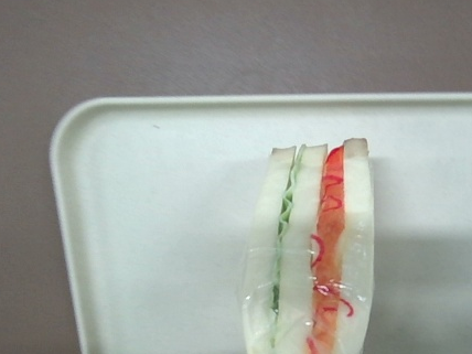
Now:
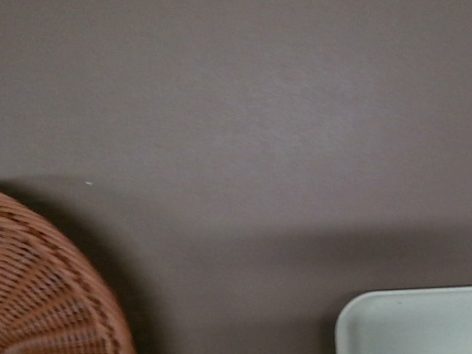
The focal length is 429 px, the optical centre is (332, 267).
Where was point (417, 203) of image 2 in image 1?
out of view
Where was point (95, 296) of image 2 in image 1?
out of view
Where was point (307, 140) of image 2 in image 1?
out of view
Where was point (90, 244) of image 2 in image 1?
out of view
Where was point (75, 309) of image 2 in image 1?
out of view
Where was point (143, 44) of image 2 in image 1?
out of view
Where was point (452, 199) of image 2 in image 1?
out of view
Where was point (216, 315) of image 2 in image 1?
out of view
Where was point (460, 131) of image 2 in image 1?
out of view
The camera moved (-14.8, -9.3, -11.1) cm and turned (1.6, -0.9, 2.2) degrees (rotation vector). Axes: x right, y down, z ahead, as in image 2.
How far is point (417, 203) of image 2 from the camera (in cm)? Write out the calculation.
In image 1: out of view, so can't triangulate
Estimated depth ≈ 33.0 cm
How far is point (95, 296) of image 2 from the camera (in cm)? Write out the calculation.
In image 1: out of view, so can't triangulate
Estimated depth ≈ 28.2 cm
